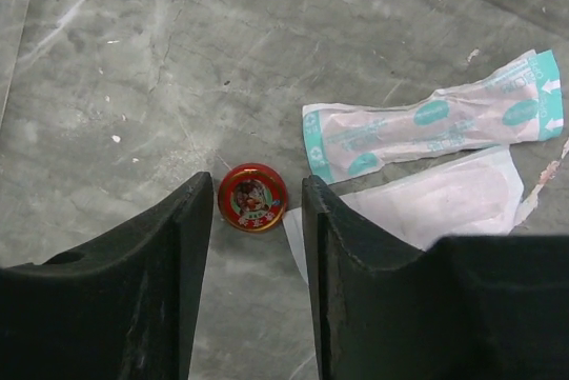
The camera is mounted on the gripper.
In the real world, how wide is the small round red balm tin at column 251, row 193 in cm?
2.6 cm
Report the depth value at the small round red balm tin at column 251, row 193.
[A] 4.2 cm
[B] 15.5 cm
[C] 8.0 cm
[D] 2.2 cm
[B]
